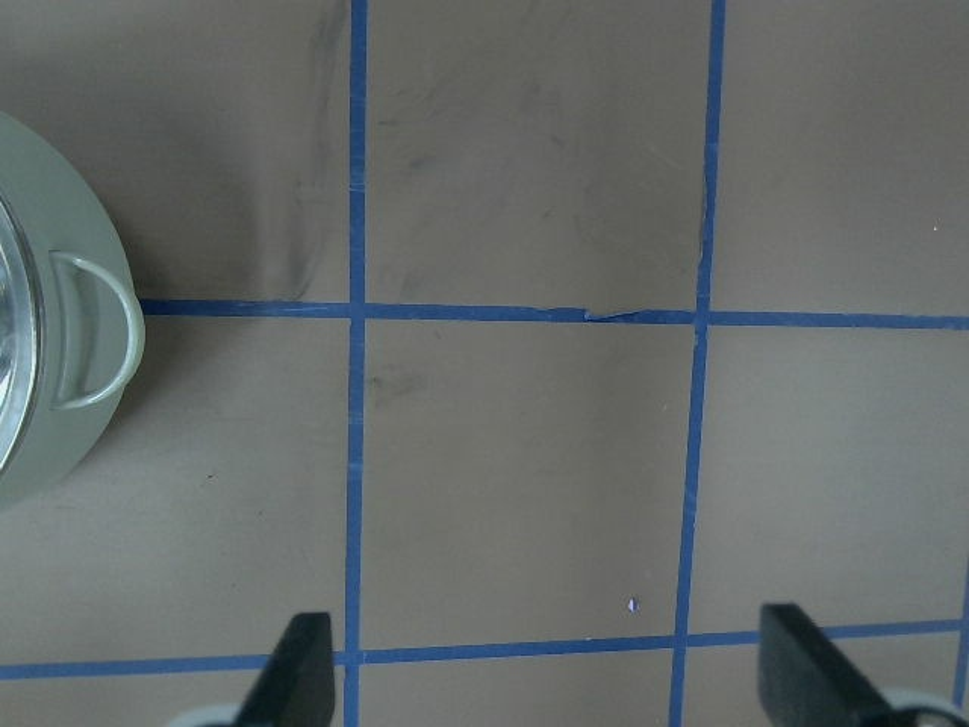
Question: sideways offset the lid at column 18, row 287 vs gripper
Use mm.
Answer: Something like 215 mm left.

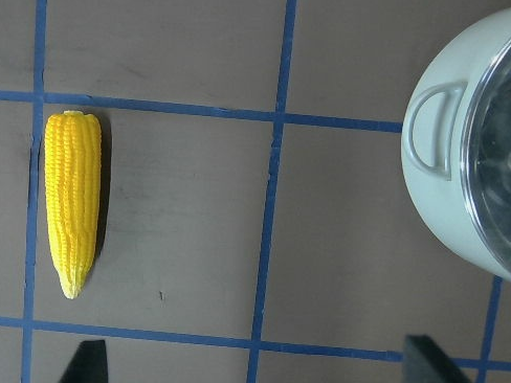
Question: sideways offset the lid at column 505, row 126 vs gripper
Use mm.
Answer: Something like 244 mm right.

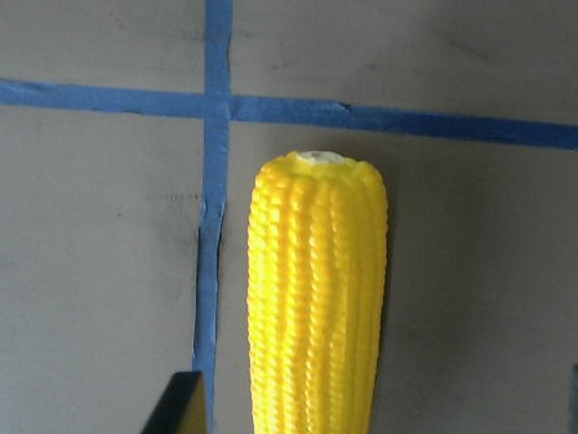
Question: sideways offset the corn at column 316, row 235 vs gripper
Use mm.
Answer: Something like 19 mm left.

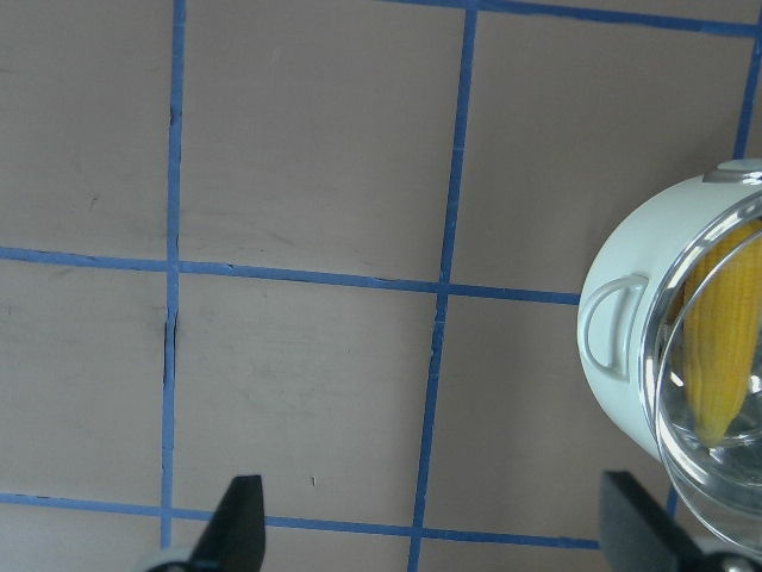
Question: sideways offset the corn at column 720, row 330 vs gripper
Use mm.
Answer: Something like 235 mm right.

